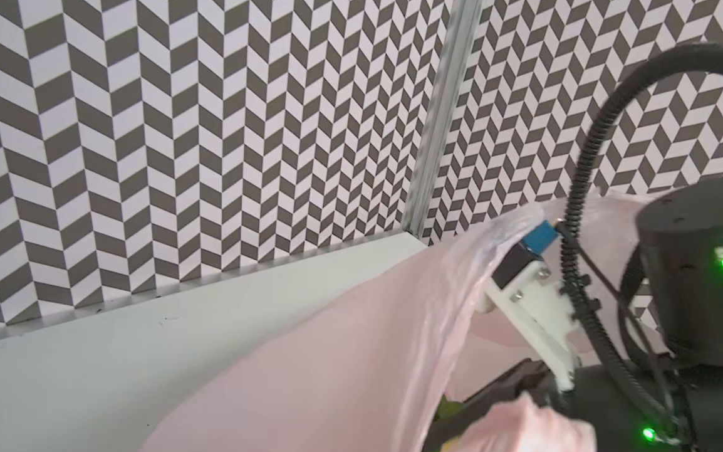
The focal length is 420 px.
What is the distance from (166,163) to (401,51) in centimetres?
33.5

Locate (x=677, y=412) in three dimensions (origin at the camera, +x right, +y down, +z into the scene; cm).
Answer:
(13.6, 7.5, 15.2)

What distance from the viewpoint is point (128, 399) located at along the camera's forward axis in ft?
1.27

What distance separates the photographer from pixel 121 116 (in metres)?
0.43

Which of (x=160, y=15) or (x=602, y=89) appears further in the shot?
(x=602, y=89)

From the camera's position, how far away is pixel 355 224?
71.1cm

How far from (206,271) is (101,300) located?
0.10 meters

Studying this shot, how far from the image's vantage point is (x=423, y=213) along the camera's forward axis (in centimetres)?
78.8

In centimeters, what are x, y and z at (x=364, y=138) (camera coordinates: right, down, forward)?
(1.5, -11.6, 63.7)

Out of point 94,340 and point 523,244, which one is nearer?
point 523,244

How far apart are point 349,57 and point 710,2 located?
1.436ft

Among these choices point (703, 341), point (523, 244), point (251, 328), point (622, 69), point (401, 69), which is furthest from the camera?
point (401, 69)

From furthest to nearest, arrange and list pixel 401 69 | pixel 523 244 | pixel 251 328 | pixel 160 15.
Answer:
pixel 401 69 > pixel 251 328 > pixel 160 15 > pixel 523 244

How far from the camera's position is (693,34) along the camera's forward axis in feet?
1.53

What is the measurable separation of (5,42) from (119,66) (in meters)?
0.07

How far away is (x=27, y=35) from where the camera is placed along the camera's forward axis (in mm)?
378

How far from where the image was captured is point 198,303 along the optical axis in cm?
49.7

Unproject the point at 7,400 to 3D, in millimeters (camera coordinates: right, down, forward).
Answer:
(-267, 129, 374)

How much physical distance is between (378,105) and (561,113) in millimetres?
268

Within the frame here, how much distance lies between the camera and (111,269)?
19.09 inches

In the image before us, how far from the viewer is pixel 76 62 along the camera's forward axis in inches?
15.79

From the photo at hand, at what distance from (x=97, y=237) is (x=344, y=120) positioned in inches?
12.02

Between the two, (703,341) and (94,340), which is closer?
(703,341)
